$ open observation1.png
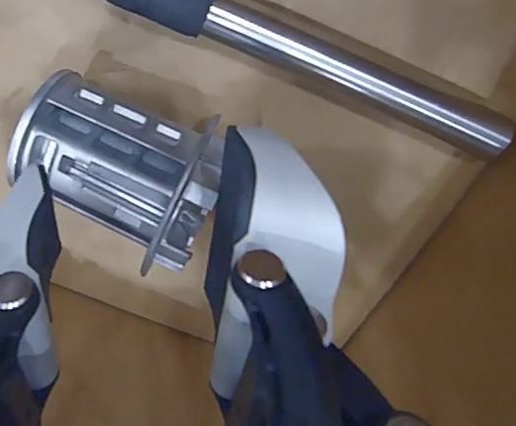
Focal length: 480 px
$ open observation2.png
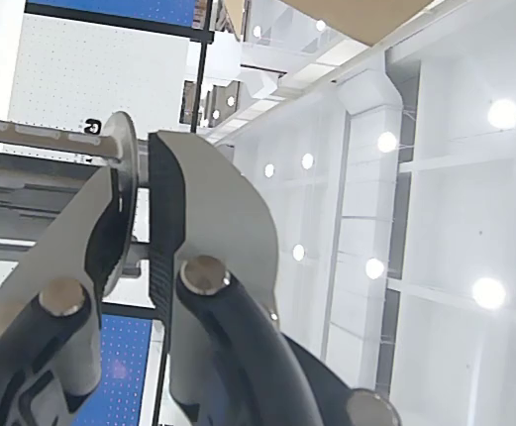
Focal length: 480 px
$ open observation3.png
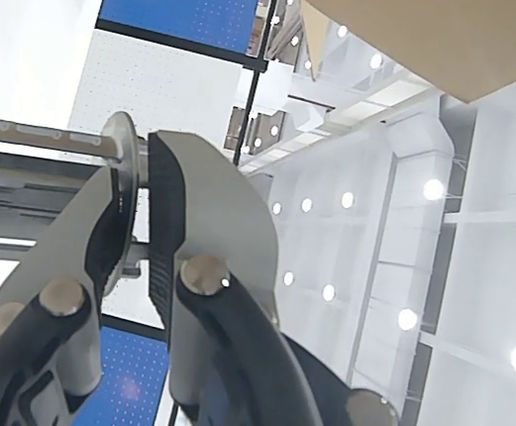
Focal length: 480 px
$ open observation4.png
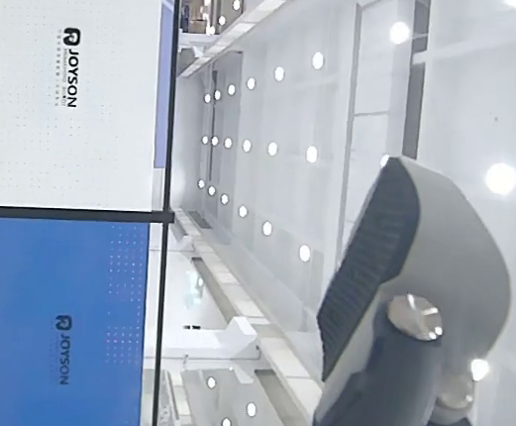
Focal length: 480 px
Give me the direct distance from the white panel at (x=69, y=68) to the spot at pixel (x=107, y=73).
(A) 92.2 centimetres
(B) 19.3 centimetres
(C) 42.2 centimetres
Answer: B
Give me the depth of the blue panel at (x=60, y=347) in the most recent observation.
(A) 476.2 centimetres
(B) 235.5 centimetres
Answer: B
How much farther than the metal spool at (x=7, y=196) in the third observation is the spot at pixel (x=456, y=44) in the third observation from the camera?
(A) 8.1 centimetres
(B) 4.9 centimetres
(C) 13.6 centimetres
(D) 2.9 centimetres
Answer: C
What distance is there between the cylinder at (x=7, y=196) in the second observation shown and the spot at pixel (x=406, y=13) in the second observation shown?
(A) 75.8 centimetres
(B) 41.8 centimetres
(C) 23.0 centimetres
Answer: C
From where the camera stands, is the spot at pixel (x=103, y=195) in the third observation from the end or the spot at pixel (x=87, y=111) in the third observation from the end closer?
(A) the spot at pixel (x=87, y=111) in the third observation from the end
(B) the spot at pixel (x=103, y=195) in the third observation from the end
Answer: B
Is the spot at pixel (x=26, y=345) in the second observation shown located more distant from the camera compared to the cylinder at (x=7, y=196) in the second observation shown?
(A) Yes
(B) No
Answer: B
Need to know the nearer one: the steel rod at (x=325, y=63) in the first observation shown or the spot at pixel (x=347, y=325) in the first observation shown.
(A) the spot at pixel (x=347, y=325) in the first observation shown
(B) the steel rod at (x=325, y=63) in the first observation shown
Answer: B
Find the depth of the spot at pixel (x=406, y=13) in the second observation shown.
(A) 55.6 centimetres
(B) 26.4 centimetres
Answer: B
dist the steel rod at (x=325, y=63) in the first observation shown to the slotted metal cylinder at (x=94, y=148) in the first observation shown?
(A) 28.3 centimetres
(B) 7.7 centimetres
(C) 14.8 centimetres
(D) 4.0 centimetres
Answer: B
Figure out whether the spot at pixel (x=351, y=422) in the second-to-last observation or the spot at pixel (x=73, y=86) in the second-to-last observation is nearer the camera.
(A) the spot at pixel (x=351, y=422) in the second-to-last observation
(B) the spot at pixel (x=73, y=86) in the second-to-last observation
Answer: A
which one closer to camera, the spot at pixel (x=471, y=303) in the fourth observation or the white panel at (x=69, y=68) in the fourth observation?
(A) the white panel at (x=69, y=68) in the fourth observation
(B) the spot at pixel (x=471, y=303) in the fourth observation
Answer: B
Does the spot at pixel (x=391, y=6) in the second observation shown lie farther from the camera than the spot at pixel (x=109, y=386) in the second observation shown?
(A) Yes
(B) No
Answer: B
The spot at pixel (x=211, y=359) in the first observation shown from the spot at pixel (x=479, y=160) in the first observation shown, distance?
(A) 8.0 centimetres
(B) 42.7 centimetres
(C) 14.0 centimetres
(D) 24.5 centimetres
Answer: C
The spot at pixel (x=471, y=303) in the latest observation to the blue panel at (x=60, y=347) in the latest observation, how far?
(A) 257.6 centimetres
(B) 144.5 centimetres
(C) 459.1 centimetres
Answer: A
